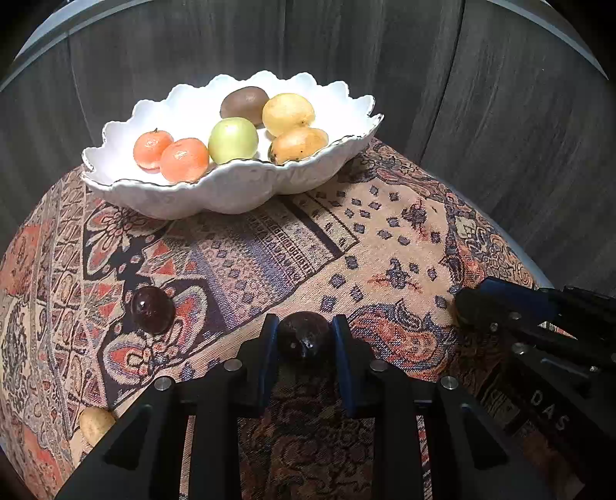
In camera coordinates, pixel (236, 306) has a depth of 13.2 cm.
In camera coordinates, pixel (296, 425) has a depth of 9.5 cm.
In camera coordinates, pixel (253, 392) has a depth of 6.7 cm.
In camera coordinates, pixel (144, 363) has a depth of 10.4 cm.
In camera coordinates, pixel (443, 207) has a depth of 19.4 cm.
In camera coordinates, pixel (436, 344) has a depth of 12.0 cm.
